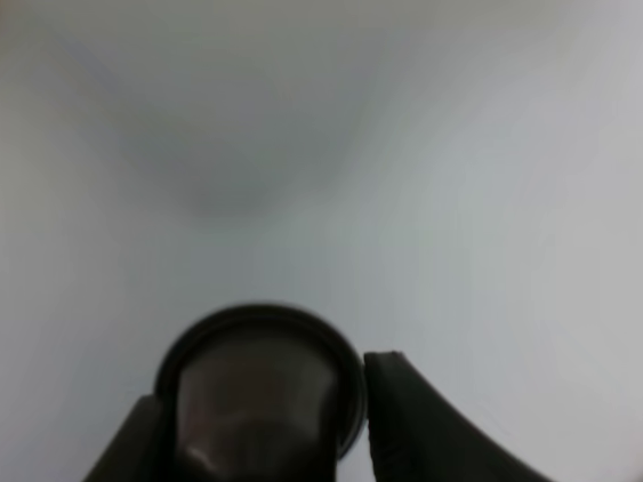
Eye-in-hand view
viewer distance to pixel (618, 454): 201 millimeters
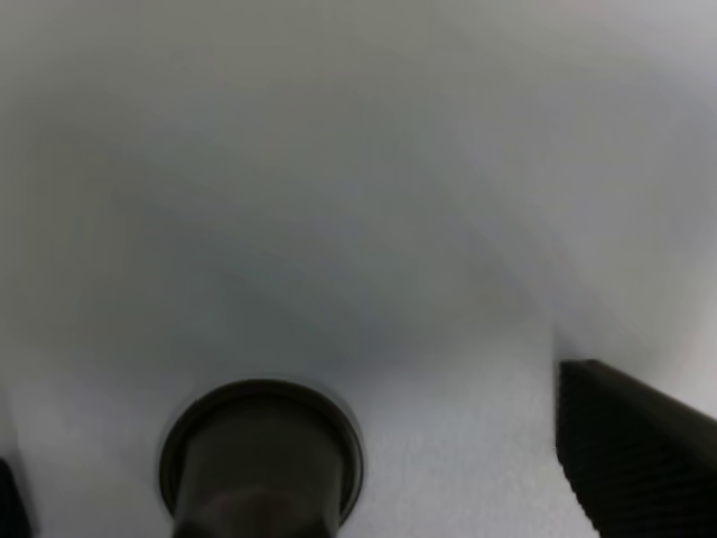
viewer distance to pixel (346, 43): 128 millimeters
